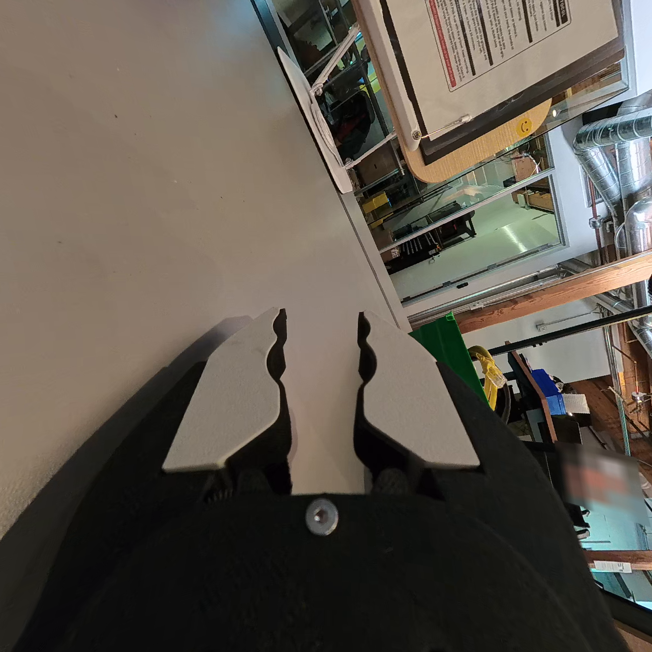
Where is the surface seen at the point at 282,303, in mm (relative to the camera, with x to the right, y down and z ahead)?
(-31, -16, 193)

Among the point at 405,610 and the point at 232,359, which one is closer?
the point at 405,610

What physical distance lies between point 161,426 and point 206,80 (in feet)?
0.807

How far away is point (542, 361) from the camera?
16.245ft

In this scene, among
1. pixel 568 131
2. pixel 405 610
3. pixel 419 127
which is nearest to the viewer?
pixel 405 610

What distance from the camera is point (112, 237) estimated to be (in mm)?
101

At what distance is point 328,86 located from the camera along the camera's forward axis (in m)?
3.776

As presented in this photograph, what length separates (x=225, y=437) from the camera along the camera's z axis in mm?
69

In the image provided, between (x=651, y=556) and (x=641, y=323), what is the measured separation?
3.932m

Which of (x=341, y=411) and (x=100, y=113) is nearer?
(x=100, y=113)

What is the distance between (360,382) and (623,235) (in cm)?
373.1

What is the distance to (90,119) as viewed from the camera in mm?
109

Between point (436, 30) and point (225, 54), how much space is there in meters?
0.318

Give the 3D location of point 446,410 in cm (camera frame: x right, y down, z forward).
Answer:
(3.3, 2.3, 7.6)

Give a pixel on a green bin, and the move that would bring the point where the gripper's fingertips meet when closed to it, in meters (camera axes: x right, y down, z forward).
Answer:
[444,352], offset (0.141, 0.039, 0.177)

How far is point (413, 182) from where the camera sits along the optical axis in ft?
15.817

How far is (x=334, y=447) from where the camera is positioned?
0.192m

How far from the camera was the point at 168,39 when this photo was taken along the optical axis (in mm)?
173
